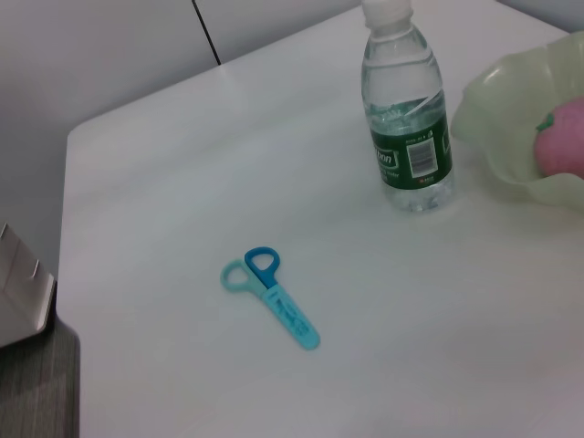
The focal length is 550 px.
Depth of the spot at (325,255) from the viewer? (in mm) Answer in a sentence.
The camera is 456 millimetres from the spot at (325,255).

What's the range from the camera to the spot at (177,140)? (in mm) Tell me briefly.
Somewhere near 680 millimetres.

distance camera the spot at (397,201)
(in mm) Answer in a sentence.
The spot at (397,201) sits about 462 millimetres away.

